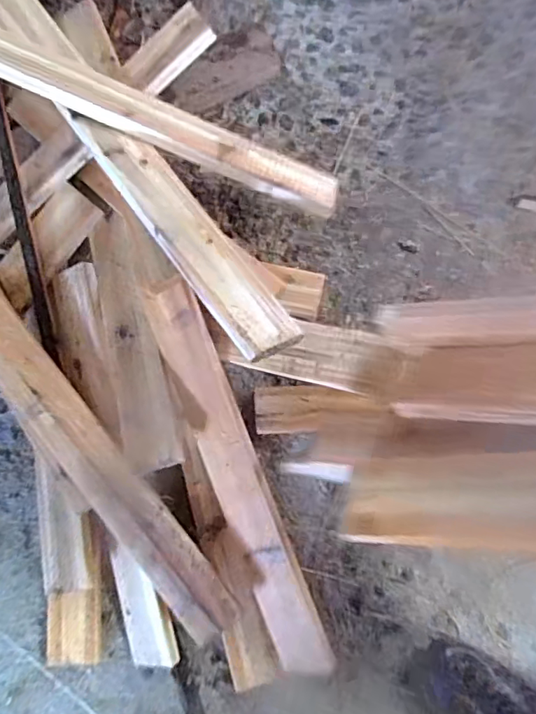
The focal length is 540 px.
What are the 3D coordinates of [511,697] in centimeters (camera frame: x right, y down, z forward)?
(27.9, 39.0, 61.5)

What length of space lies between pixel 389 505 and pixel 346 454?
8.9 centimetres

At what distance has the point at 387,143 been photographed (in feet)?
2.717

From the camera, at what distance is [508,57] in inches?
34.40

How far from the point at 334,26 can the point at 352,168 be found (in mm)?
248

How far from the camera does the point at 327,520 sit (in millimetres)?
714

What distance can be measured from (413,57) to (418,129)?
5.04 inches

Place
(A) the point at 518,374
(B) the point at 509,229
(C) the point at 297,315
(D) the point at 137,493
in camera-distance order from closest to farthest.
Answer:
(A) the point at 518,374, (D) the point at 137,493, (C) the point at 297,315, (B) the point at 509,229

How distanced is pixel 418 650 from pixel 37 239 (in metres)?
0.692

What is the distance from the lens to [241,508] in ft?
2.056

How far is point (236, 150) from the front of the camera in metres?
0.642

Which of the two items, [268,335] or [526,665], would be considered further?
[526,665]

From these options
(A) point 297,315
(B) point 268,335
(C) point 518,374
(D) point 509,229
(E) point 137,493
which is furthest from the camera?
(D) point 509,229

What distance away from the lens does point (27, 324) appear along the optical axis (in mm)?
655

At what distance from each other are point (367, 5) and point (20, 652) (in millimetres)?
1068

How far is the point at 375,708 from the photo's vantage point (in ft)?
2.145

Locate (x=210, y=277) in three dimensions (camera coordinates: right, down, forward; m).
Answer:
(-0.057, -0.079, 0.542)

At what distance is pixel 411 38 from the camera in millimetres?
872

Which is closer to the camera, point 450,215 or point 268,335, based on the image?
point 268,335

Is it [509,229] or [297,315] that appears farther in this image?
[509,229]

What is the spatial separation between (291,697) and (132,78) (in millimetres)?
777

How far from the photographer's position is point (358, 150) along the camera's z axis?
82.6cm

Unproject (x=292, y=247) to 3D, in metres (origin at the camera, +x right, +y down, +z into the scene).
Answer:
(0.035, -0.157, 0.785)
